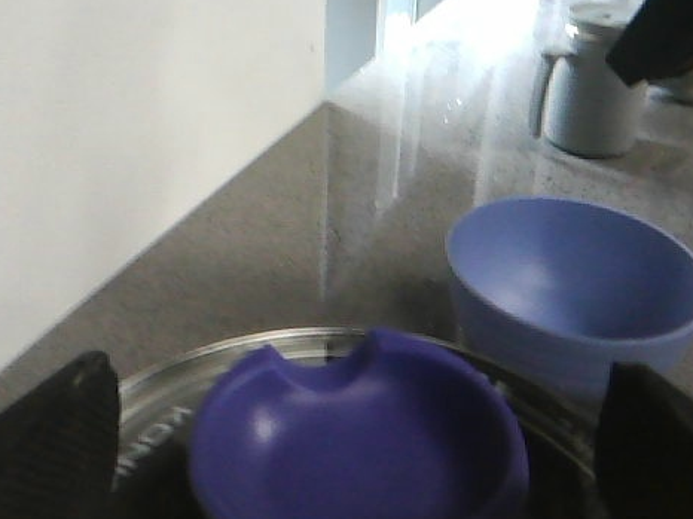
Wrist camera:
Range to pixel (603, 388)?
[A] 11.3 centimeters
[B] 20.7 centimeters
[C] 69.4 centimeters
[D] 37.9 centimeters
D
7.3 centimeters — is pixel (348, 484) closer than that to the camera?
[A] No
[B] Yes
A
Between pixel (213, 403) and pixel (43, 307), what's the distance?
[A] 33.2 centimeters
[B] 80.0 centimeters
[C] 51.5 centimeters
A
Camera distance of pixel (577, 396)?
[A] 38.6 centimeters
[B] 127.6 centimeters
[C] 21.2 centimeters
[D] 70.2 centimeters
A
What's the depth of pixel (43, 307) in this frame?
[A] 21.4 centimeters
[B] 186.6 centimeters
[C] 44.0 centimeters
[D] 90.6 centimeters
C
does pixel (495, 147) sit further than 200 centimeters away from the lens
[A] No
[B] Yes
A
